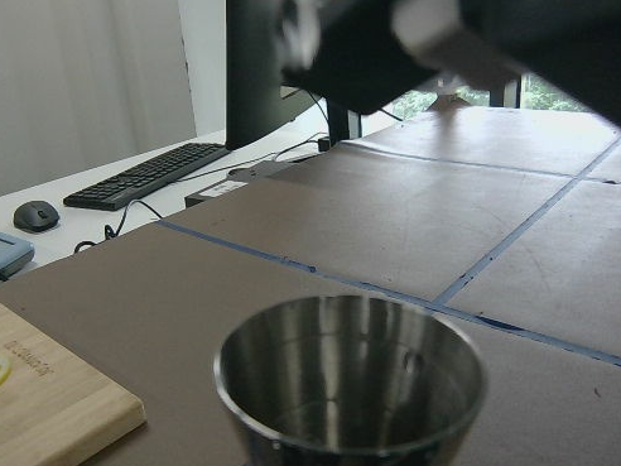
closer to viewer point [42, 443] vs point [288, 294] - point [42, 443]
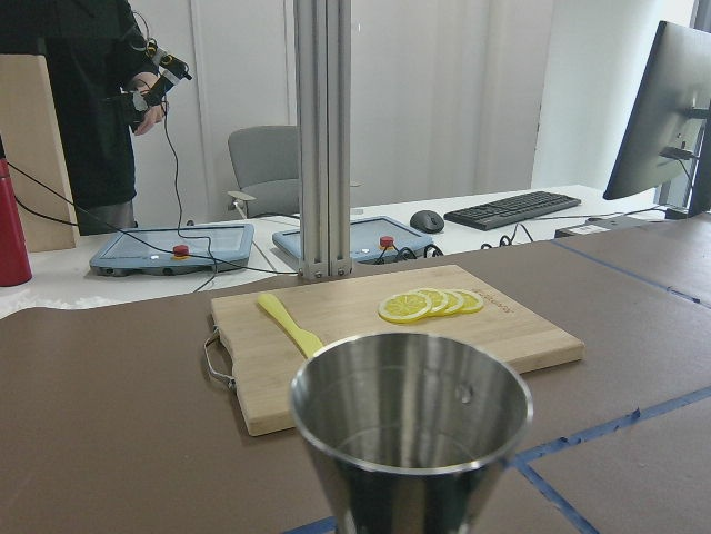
closer to viewer point [477, 258] vs point [534, 445] - point [534, 445]
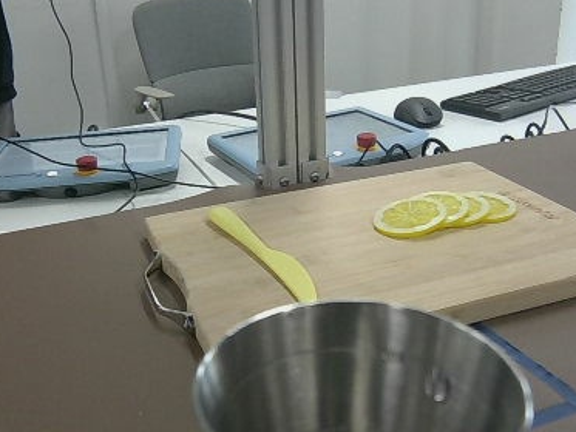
closer to viewer point [491, 428] vs point [99, 3] - point [491, 428]
